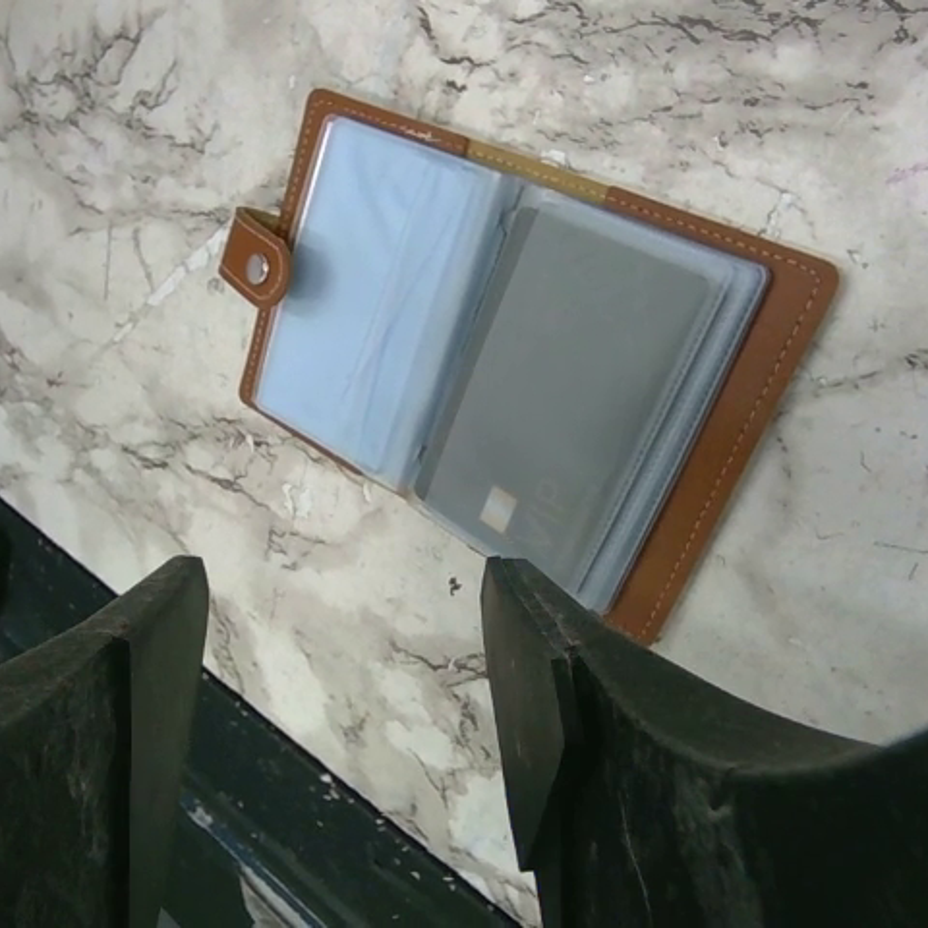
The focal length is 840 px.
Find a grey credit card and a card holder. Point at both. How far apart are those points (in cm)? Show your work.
Grey credit card: pixel (598, 310), depth ≈ 20.2 cm
Card holder: pixel (530, 347), depth ≈ 21.4 cm
Gap in the image plane ≈ 1.6 cm
Depth gap = 21.4 − 20.2 = 1.2 cm
Straight-line distance = √(gap in the image plane² + depth gap²) = √(1.6² + 1.2²) = 2.0 cm
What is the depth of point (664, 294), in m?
0.193
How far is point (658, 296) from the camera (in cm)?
19.4
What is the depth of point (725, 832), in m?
0.050
